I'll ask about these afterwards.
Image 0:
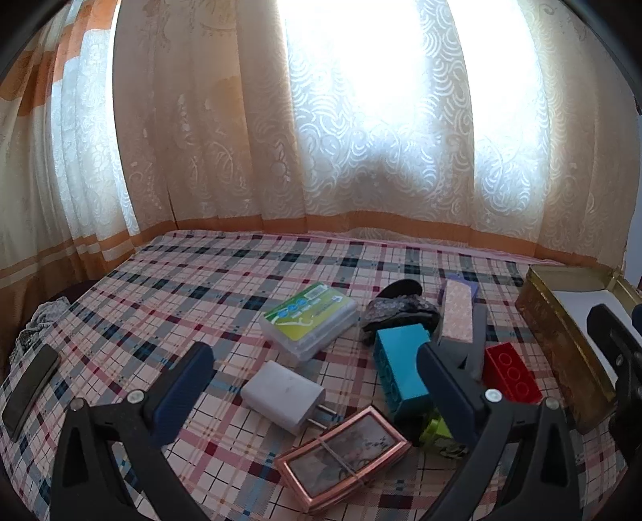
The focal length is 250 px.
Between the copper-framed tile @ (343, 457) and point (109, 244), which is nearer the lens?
The copper-framed tile @ (343, 457).
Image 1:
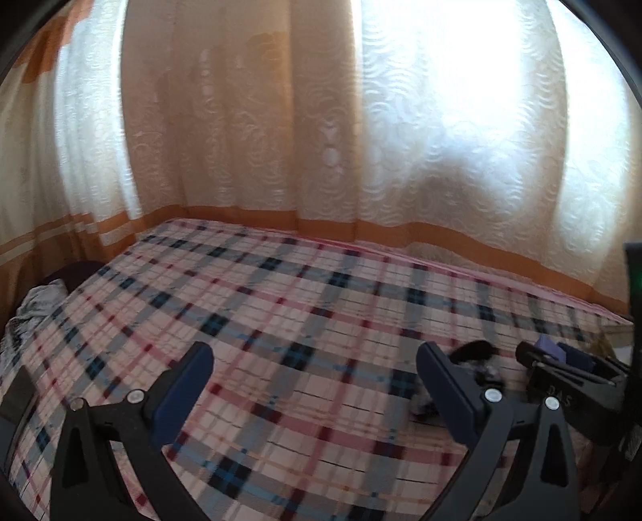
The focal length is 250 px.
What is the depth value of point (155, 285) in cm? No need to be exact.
~25 centimetres.
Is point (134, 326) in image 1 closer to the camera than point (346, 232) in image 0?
Yes.
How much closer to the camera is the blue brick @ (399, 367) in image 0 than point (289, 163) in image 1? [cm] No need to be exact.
15 centimetres.
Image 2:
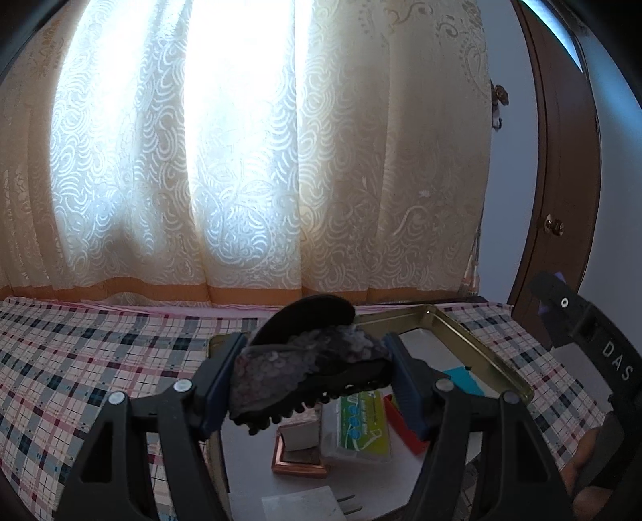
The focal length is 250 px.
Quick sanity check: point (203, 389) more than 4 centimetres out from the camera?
Yes.
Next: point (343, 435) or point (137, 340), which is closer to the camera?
Point (343, 435).
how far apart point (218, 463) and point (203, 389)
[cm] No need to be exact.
~14 centimetres.
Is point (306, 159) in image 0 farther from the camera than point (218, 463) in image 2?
Yes.
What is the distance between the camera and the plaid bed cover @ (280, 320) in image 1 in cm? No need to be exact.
~22 centimetres.
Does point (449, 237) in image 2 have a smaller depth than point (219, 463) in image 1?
No.
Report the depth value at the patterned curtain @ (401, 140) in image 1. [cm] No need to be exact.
~23 centimetres.
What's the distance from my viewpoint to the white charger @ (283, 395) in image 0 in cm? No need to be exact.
~15 centimetres.
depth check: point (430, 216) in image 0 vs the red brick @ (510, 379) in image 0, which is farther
Point (430, 216) in image 0.
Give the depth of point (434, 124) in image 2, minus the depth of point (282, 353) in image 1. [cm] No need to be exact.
9 centimetres.
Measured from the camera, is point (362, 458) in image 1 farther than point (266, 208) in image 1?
No.
